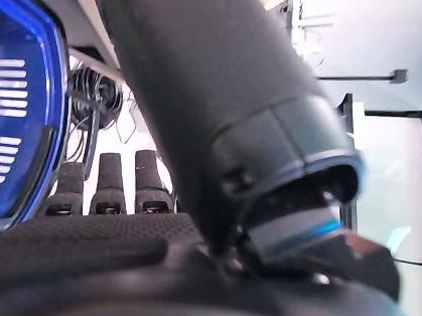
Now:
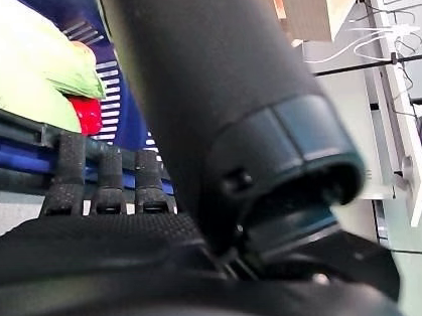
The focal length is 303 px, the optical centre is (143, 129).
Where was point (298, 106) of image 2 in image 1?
on the gripper
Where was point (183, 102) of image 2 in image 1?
on the gripper
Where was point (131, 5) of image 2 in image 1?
on the gripper
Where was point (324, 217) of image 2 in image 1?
on the gripper
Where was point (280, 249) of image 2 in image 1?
on the gripper
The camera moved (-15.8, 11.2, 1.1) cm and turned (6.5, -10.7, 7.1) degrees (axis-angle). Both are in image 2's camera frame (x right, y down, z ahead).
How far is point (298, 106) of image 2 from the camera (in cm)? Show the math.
In image 1: it moves with the camera, so can't triangulate
Depth by eye ≈ 5.0 cm
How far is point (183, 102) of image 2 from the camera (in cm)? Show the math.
In image 1: it moves with the camera, so can't triangulate
Depth by eye ≈ 5.7 cm
